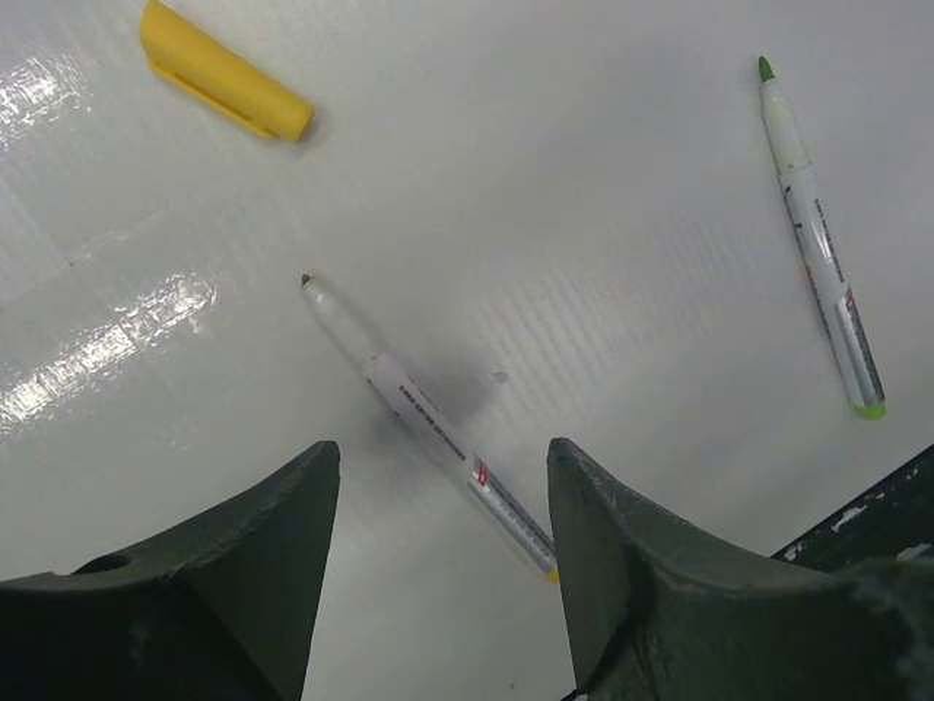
**Range to the white pen at (390, 380)?**
Roughly 16.7 cm

**How far do the fingertips need to slide left or right to match up with the white pen at (390, 380)?**
Left: 1.6 cm

